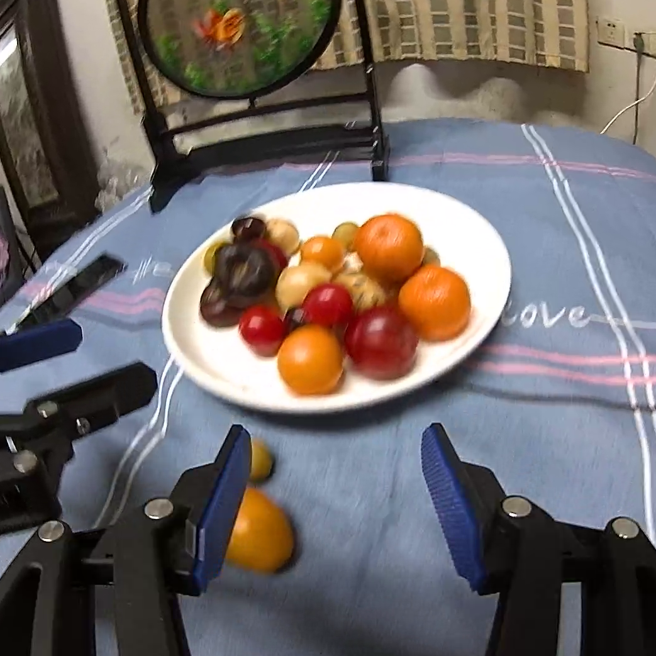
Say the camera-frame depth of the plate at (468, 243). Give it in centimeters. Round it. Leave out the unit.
28
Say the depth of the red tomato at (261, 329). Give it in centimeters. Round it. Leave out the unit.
24
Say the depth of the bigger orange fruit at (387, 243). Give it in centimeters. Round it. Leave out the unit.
23
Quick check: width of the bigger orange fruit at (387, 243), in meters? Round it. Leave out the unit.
0.04
